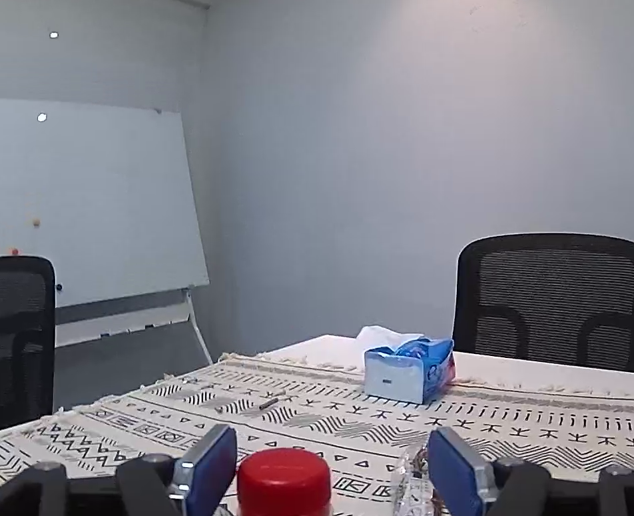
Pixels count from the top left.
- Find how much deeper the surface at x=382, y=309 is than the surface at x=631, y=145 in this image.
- 0.59 meters
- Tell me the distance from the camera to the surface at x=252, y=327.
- 2.40 meters
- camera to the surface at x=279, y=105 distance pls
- 2.30 meters
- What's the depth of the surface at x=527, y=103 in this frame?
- 1.63 meters
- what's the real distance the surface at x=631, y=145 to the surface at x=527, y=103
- 0.41 meters
